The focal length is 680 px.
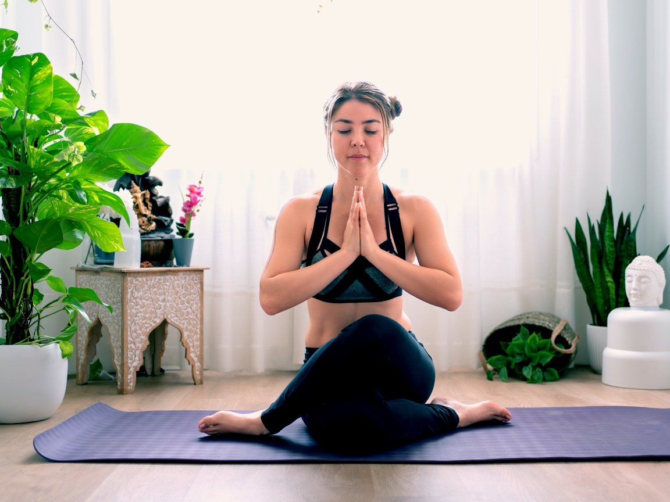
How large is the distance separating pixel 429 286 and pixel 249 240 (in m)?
1.63

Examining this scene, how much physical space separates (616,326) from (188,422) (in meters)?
1.87

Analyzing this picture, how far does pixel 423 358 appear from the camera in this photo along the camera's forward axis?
2.00m

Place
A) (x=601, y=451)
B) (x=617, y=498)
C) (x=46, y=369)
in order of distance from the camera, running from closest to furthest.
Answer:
(x=617, y=498) < (x=601, y=451) < (x=46, y=369)

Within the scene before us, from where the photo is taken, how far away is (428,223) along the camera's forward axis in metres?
2.14

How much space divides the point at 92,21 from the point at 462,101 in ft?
6.24

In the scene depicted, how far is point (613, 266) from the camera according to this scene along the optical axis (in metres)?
3.22

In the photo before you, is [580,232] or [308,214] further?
[580,232]

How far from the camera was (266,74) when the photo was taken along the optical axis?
3.48 m

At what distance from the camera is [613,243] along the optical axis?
3.23 metres

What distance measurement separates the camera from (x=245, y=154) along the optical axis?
347cm

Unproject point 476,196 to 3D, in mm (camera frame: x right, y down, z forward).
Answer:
(720, -278, 3446)

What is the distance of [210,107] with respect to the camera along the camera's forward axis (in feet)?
11.5

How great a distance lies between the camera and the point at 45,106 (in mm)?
2356

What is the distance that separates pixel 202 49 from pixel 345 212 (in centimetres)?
173

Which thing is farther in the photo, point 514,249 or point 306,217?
point 514,249

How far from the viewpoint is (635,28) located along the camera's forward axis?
3.50 m

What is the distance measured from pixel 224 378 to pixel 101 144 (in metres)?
1.35

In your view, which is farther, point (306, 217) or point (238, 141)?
point (238, 141)

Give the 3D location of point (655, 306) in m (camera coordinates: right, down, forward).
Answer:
(1.41, 0.25, 2.96)

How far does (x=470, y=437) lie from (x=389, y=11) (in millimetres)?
2296

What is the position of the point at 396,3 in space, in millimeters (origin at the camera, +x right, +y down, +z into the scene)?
(315, -1267, 3467)

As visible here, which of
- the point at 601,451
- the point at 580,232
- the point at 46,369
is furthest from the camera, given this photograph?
the point at 580,232
